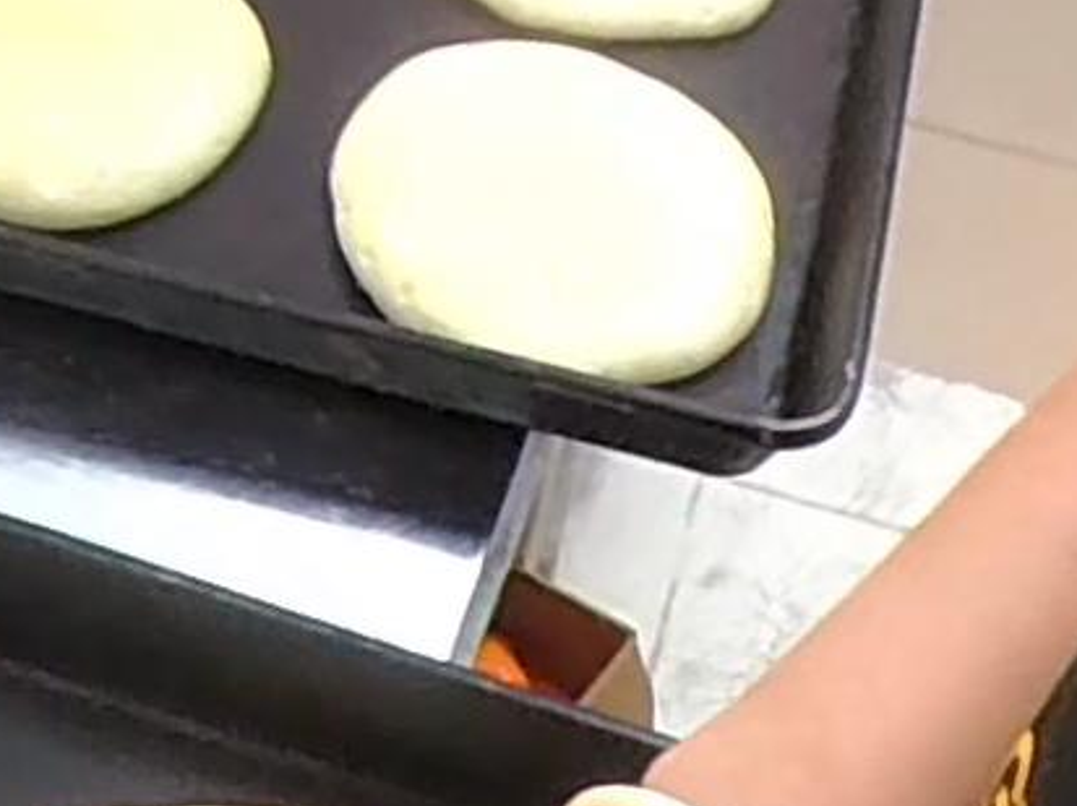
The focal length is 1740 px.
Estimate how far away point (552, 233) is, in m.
0.554
